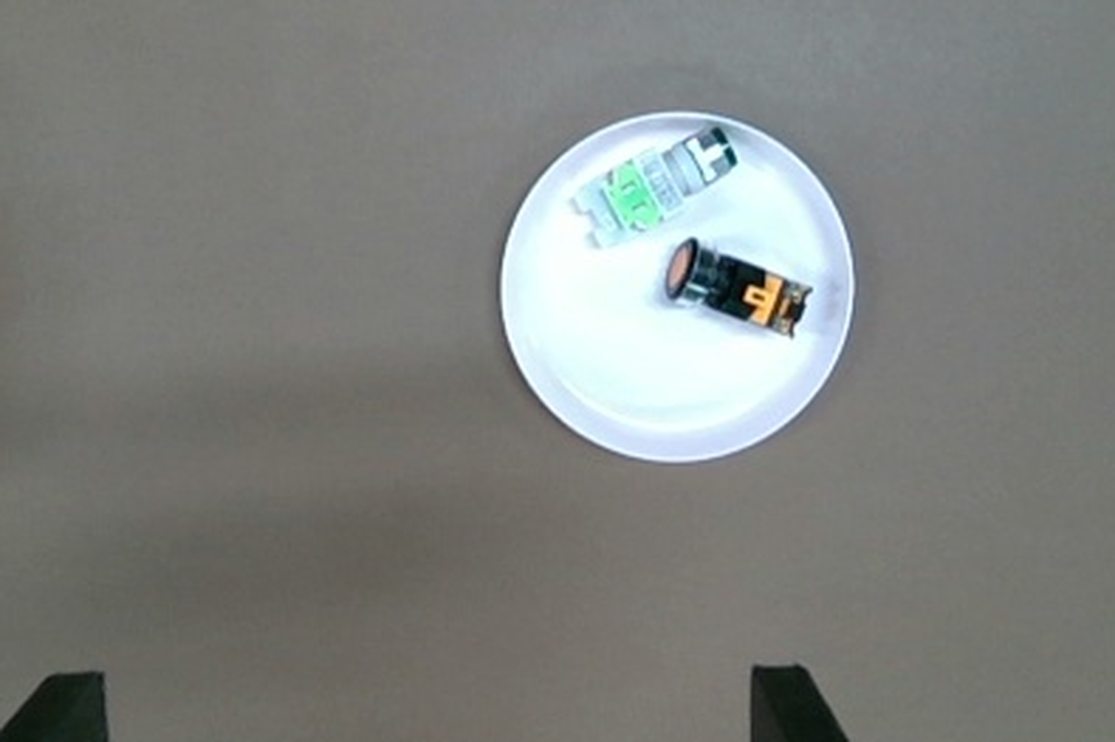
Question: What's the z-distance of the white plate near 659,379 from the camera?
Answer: That's 59.3 centimeters.

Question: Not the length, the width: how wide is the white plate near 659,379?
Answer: I'd say 18.4 centimeters.

